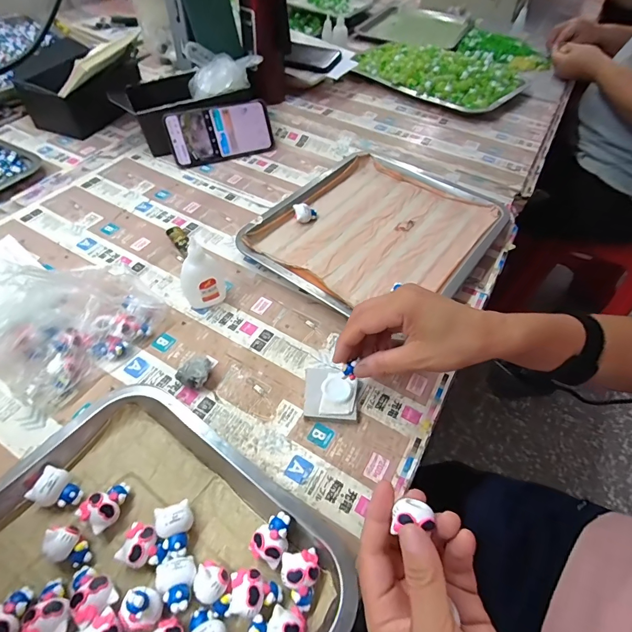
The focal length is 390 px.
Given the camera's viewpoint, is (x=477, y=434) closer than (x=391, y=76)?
No

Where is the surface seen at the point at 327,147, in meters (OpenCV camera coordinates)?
(0.020, -0.282, 0.648)

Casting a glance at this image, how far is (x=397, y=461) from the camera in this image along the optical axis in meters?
0.338

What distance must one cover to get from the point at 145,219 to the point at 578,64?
849mm

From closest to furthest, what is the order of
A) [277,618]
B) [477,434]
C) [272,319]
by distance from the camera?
[277,618] < [272,319] < [477,434]

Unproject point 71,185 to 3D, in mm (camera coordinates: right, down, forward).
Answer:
(-355, -189, 562)

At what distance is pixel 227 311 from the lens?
436mm

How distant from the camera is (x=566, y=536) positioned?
15.31 inches

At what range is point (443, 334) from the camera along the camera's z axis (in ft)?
0.985

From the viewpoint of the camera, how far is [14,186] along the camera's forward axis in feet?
1.814

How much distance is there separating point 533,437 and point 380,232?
0.854 meters

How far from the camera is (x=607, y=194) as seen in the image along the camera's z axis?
81.7cm

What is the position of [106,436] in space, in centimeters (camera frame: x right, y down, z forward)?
(-18.0, 10.4, 33.2)

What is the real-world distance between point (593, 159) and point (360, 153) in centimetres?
56.6

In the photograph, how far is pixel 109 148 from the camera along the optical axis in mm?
633

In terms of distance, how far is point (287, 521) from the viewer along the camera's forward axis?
280 mm

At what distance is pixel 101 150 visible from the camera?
0.626 meters

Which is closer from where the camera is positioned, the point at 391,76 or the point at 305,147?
the point at 305,147

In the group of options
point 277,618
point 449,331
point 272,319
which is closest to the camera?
point 277,618

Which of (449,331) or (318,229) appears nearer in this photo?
(449,331)

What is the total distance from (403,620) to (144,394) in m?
0.257

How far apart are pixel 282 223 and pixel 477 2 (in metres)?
0.930

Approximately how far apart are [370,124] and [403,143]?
8.0cm
